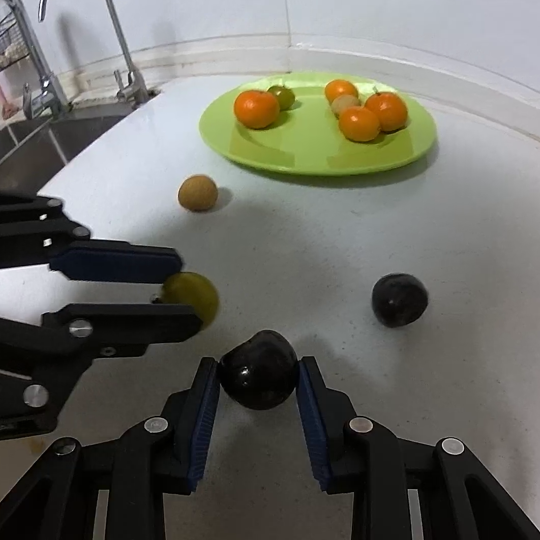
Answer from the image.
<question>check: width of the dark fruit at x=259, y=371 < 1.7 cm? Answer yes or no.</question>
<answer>no</answer>
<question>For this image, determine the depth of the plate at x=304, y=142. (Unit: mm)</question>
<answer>246 mm</answer>
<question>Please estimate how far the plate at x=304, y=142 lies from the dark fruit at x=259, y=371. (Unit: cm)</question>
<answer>20.9 cm</answer>
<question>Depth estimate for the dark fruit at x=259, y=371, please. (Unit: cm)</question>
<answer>10.5 cm</answer>
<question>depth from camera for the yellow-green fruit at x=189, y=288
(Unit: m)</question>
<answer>0.129 m</answer>
